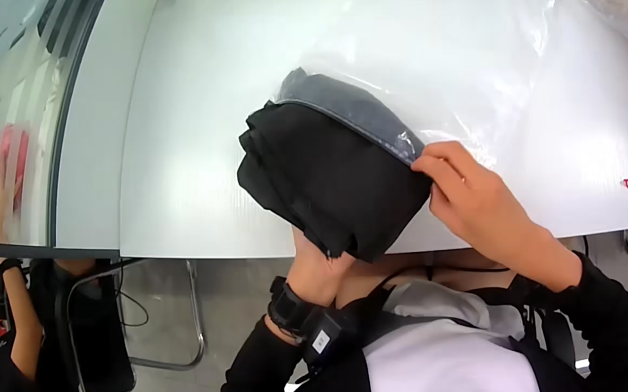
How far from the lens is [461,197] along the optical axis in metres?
0.240

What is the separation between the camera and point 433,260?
1.949ft

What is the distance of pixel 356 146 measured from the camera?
29.8 cm

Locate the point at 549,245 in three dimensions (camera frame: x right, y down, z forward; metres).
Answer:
(0.203, 0.044, 0.236)

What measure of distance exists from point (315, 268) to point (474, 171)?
0.562 feet

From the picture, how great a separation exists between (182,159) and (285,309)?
253mm

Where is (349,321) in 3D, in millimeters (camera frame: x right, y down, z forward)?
(30, 120, 305)

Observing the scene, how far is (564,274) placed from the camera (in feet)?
0.764

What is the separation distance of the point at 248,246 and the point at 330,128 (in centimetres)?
17.6

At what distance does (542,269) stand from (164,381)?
1.402 m

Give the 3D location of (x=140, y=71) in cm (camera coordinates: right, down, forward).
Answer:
(-31.2, -21.0, 49.5)

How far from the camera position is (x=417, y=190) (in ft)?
0.962

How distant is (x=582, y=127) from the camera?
0.982ft

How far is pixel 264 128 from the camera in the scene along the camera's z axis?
317mm

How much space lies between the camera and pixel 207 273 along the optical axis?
114.2 cm

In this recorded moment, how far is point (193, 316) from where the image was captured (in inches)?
44.47

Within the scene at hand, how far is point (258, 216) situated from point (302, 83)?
0.531ft
